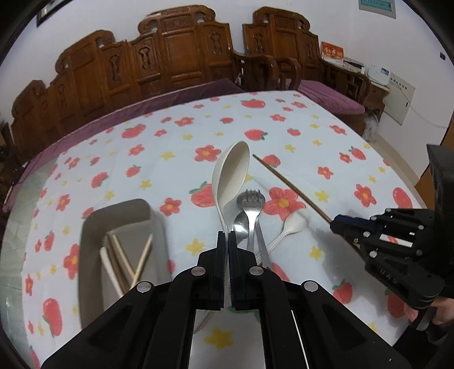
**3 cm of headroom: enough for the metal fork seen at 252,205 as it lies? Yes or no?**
Yes

